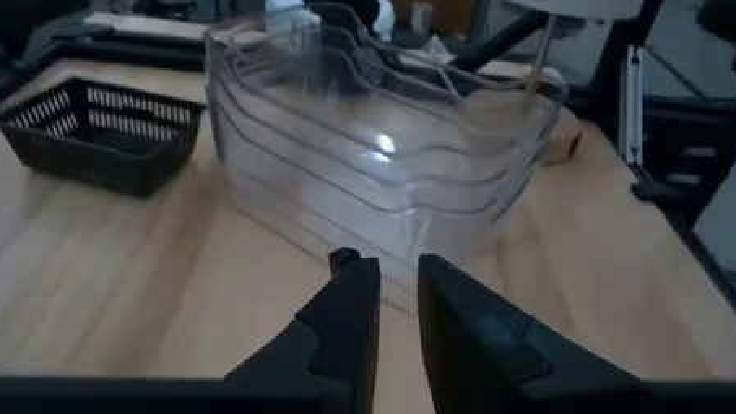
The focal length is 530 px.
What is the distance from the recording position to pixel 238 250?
420 millimetres

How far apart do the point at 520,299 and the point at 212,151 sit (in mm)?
330

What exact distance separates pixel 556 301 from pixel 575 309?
0.052 ft

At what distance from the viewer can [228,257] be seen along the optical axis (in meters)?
0.412

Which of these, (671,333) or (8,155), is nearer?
(671,333)

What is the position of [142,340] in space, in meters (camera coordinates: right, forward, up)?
(-0.146, 0.337, -0.086)

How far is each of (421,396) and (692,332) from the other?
0.788 ft

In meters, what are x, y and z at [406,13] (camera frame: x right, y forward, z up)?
(0.168, 2.268, 0.843)

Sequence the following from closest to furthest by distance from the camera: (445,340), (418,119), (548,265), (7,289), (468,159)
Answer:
(445,340), (468,159), (7,289), (548,265), (418,119)

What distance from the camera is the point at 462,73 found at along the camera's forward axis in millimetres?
674

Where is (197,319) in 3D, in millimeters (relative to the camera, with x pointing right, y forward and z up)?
(-116, 357, -76)

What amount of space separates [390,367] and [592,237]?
26.4 cm

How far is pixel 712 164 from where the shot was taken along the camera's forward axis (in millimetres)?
748

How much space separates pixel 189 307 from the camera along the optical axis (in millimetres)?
364

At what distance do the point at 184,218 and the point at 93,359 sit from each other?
149mm

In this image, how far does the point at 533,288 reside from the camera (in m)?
0.435

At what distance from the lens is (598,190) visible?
0.579 metres

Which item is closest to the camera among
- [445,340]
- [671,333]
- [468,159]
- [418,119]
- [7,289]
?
[445,340]

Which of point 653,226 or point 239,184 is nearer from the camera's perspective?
point 239,184

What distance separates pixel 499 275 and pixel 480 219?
116 mm

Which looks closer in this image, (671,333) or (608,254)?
(671,333)

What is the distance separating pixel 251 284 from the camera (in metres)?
0.391

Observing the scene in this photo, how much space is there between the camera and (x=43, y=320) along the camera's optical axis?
1.108 ft
